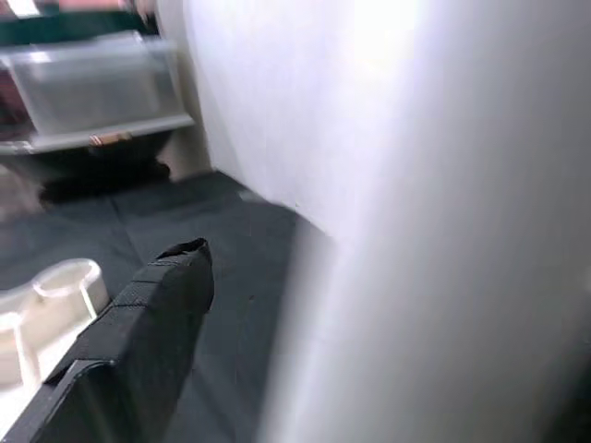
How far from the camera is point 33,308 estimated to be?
11.83 inches

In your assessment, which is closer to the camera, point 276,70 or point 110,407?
point 110,407

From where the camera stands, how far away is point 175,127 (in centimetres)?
81.6

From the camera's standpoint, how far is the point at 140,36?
70.8 centimetres

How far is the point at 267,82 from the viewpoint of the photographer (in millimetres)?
490

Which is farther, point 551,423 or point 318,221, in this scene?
point 318,221

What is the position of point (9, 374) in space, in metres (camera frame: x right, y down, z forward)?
(-0.205, 0.116, 0.260)

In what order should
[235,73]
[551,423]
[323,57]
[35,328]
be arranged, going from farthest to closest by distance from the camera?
[235,73] → [323,57] → [35,328] → [551,423]

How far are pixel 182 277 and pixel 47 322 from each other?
28.6cm

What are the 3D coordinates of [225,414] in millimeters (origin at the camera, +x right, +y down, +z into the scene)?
(-44, 125, 225)

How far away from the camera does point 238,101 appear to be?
0.58 metres

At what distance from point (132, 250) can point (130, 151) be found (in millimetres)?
381

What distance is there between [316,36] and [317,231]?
213 mm

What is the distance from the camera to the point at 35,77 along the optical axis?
62.0 centimetres

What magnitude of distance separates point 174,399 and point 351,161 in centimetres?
34.1

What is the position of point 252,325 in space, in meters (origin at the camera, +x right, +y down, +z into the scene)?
(-0.037, 0.092, 0.299)

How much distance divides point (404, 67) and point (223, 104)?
15.93 inches

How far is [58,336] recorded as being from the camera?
0.958 ft

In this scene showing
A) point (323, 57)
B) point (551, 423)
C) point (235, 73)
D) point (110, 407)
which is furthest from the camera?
point (235, 73)

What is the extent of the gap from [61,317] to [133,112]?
1.707ft

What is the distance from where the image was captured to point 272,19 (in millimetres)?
441

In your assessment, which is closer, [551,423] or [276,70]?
[551,423]

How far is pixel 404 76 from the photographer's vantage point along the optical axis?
29.7cm
